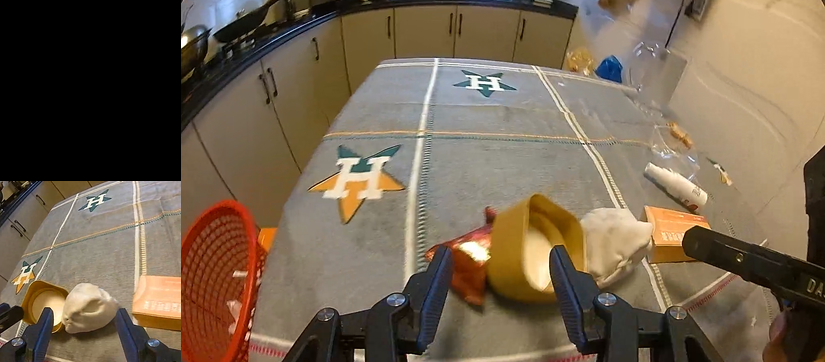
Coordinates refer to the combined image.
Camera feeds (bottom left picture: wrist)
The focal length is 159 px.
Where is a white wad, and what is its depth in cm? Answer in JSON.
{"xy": [88, 311], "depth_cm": 15.4}
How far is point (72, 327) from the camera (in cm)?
17.0
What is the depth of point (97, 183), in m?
1.411
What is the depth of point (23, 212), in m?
1.182
